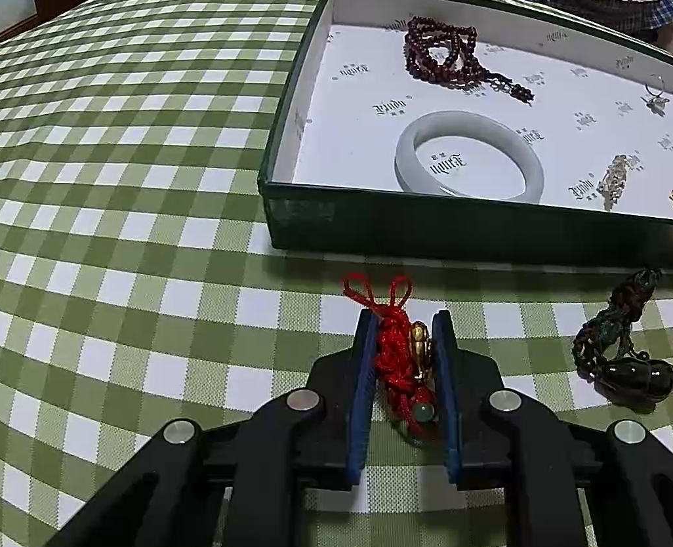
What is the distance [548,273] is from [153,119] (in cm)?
20.8

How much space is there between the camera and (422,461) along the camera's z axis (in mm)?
111

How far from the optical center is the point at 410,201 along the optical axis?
0.391ft

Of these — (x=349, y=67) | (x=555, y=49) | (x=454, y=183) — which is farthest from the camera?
(x=555, y=49)

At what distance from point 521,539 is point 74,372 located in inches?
5.54

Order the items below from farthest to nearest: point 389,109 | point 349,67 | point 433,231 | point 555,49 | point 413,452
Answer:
point 555,49 → point 349,67 → point 389,109 → point 433,231 → point 413,452

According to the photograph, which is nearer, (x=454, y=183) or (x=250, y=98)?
(x=454, y=183)

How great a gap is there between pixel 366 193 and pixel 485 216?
4.0 centimetres

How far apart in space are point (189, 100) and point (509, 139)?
0.175m

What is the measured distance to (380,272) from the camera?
5.75 inches

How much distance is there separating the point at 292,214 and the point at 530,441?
0.097 m

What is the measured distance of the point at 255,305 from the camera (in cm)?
13.8

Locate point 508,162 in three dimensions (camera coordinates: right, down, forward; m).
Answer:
(0.083, -0.053, 0.179)

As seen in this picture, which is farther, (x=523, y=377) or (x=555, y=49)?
(x=555, y=49)

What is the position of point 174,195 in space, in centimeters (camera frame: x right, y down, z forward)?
(-7.1, -3.2, 16.4)

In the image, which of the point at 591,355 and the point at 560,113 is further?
the point at 560,113

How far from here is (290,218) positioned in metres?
0.132

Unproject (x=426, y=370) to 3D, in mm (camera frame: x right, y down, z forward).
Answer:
(26, 29, 115)

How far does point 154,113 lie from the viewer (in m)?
0.195

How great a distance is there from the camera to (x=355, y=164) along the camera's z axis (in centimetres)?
17.4

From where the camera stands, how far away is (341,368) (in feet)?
0.307

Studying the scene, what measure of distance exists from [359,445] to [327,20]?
25.5 cm

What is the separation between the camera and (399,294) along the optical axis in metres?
0.141
